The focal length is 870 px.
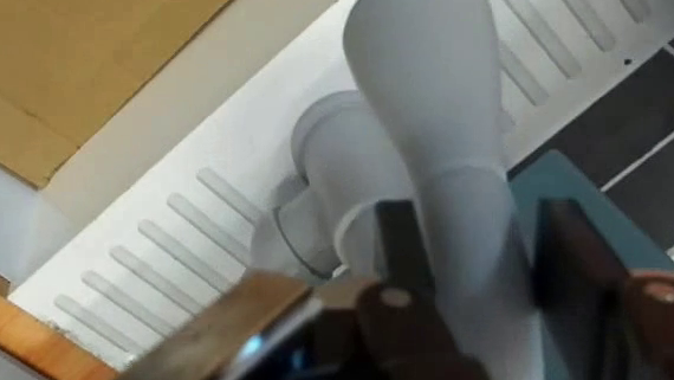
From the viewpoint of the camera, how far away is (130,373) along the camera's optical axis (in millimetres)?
108

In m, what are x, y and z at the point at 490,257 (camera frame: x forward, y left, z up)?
(0.159, -0.028, -0.012)

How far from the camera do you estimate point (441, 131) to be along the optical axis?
17.7 centimetres

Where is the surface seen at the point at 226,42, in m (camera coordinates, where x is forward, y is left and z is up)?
(0.411, 0.053, 0.071)

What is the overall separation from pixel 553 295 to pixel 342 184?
18.7cm

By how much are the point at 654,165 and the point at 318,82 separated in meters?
0.138

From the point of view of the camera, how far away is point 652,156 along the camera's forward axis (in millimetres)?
342

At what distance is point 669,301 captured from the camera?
0.125 m

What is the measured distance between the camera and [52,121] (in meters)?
0.452

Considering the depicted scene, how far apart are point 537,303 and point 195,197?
248mm

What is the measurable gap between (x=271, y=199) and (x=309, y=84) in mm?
57

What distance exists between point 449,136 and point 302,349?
7.4 centimetres

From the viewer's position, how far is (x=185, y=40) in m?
0.446

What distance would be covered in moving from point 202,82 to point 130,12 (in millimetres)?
65

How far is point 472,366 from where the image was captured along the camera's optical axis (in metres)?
0.103

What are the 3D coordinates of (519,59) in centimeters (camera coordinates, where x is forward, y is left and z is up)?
(36.9, -7.8, 5.6)

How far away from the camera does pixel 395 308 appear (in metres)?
0.125

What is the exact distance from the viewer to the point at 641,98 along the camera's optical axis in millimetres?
364
